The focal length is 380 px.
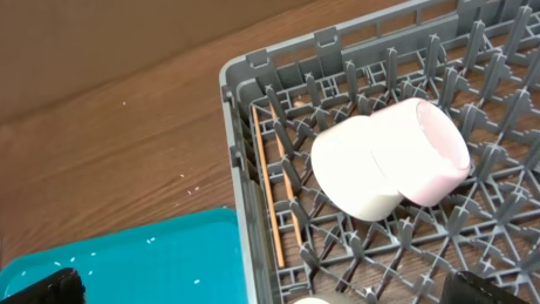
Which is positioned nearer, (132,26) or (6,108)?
(132,26)

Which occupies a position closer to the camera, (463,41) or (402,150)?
(402,150)

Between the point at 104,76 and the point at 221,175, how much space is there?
0.335 m

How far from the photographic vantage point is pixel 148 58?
69.8 centimetres

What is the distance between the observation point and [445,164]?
0.364 m

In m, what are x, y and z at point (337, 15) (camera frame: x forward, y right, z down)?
(0.642, 0.115, -0.230)

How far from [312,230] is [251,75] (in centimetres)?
22.7

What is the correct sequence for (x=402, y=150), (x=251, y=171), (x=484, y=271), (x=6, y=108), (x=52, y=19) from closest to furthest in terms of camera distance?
(x=402, y=150) → (x=484, y=271) → (x=251, y=171) → (x=52, y=19) → (x=6, y=108)

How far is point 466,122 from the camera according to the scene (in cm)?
46.0

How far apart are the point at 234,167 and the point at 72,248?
0.306 meters

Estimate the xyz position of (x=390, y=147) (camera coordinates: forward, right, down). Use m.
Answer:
(0.377, 0.119, -0.005)

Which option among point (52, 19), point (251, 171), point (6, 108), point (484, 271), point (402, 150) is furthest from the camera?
point (6, 108)

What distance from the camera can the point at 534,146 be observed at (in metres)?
0.415

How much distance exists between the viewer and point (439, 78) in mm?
507

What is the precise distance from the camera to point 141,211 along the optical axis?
1.870 feet

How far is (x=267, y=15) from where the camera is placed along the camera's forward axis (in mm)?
679

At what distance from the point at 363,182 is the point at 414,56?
0.255 m

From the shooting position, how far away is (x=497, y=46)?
0.521 meters

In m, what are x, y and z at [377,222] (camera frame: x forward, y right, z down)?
(0.453, 0.128, 0.083)

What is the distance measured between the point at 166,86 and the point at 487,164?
0.514m

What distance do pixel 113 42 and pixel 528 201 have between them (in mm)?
652

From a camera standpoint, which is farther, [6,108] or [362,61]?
[6,108]

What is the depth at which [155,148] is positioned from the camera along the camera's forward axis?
61.8 cm
